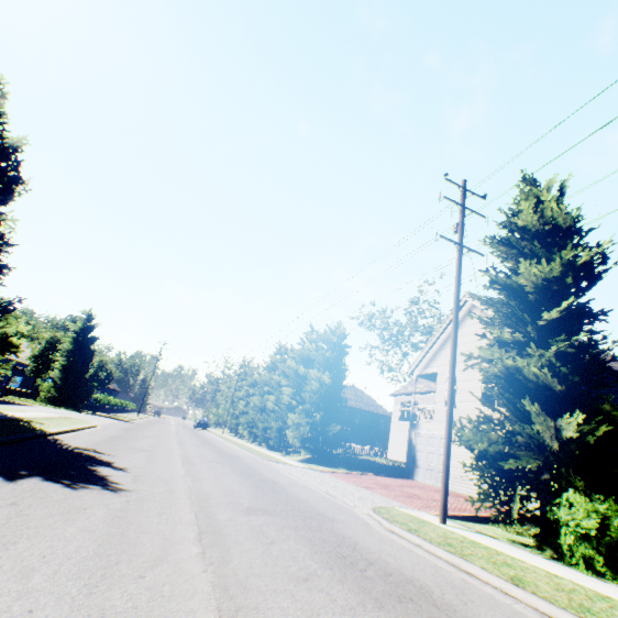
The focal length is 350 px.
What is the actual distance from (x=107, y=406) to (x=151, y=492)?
4146 centimetres

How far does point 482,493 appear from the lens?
9.27 metres

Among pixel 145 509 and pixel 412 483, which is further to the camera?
pixel 412 483

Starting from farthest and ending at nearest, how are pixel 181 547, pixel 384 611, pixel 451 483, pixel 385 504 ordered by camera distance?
pixel 451 483
pixel 385 504
pixel 181 547
pixel 384 611

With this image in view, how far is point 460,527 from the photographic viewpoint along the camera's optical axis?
9498 mm

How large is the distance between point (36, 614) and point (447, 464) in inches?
385

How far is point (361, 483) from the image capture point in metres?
17.4

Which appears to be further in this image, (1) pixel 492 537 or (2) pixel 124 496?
(1) pixel 492 537

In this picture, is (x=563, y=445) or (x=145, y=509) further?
(x=563, y=445)

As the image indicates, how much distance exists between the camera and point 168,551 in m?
4.13

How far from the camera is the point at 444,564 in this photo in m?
5.92

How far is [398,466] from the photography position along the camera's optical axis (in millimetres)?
24342

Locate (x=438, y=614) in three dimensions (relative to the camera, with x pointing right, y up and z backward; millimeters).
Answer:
(1445, -3397, -3824)

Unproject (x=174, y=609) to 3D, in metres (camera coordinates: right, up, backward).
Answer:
(-1.10, -2.48, -2.92)

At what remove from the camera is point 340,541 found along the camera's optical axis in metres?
6.04

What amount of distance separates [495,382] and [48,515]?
11025mm

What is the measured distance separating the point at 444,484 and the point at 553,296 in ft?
21.7

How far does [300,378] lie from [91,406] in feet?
83.6

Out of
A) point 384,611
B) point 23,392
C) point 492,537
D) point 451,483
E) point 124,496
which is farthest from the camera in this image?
point 23,392

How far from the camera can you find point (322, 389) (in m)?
25.4

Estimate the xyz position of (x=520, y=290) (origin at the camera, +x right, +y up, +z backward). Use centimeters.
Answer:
(691, 57, -1118)

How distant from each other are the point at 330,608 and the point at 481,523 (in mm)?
11081

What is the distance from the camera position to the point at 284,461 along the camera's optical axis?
69.9 ft
